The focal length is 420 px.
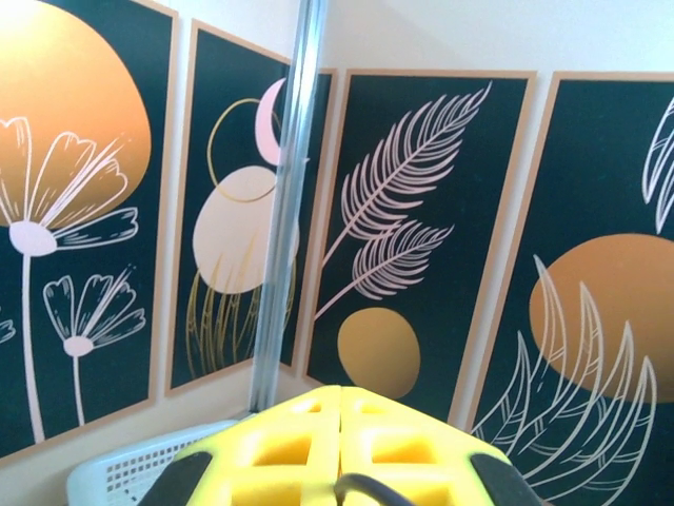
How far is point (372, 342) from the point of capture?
791mm

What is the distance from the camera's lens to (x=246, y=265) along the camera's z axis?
0.834 m

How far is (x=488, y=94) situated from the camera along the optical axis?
62.3cm

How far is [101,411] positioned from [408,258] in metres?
0.557

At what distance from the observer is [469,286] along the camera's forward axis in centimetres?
67.2

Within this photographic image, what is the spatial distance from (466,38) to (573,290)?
1.341ft

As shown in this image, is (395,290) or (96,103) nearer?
(96,103)

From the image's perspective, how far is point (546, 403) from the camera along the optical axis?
2.035 ft

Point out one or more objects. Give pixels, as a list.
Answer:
- blurred dark cable (362,487)

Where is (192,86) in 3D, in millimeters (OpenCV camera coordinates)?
(-220, -259, 637)

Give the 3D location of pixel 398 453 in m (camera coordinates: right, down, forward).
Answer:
(0.011, 0.035, 0.073)

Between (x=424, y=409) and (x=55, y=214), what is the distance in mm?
648

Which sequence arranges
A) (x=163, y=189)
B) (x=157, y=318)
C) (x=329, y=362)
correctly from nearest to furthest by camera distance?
(x=163, y=189)
(x=157, y=318)
(x=329, y=362)

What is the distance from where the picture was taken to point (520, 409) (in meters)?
0.643

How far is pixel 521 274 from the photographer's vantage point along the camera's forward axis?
0.623m

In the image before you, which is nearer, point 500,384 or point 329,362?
point 500,384

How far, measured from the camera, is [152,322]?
2.249 feet

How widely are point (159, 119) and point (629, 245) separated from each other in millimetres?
673
